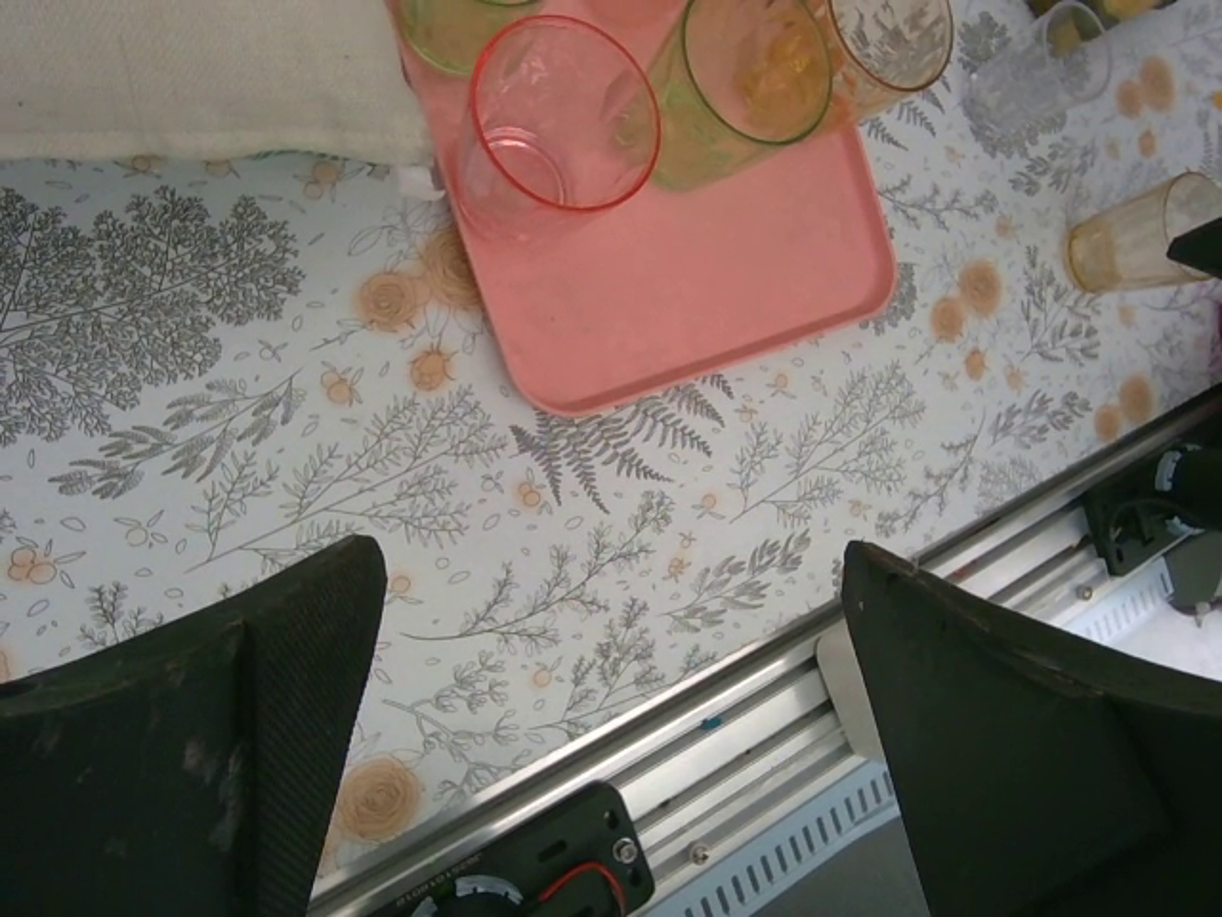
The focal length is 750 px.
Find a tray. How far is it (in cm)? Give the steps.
Location: (676, 287)
Opposite edges: (665, 189), (702, 372)
Span in the image = √((702 − 665)² + (372 − 189)²) = 187 px
True span ≈ 10.7 cm
Distance from the camera = focal length × true span ÷ span in the image = 750 × 10.7 ÷ 187 = 42.9 cm
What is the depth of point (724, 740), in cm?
43.3
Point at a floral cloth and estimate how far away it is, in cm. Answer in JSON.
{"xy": [252, 373], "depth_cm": 34.5}
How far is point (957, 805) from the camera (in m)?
0.10
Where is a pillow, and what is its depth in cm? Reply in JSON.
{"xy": [107, 77], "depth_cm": 24.4}
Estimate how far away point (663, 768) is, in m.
0.42
